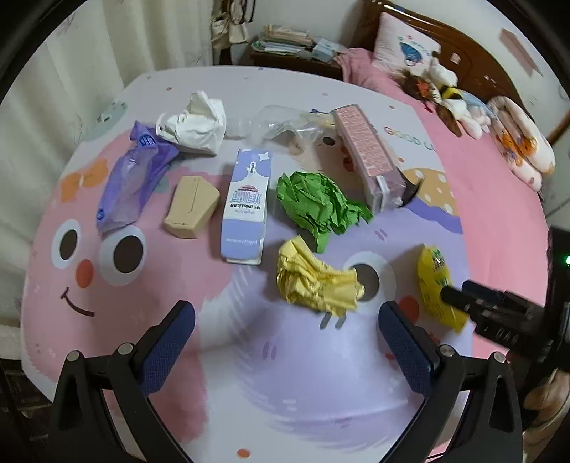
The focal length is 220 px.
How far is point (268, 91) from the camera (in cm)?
31.4
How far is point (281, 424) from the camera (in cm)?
14.8
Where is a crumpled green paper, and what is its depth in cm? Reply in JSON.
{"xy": [317, 203], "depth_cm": 19.1}
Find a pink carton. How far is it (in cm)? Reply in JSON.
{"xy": [371, 157], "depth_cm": 20.5}
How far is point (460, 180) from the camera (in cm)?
51.6
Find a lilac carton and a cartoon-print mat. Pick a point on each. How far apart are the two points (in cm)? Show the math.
Lilac carton: pixel (246, 203), depth ≈ 18.4 cm
Cartoon-print mat: pixel (303, 374), depth ≈ 17.0 cm
Gap across the image ≈ 15.9 cm
Depth gap = 18.4 − 17.0 = 1.4 cm
Total distance = √(gap across the image² + depth gap²) = √(15.9² + 1.4²) = 16.0 cm
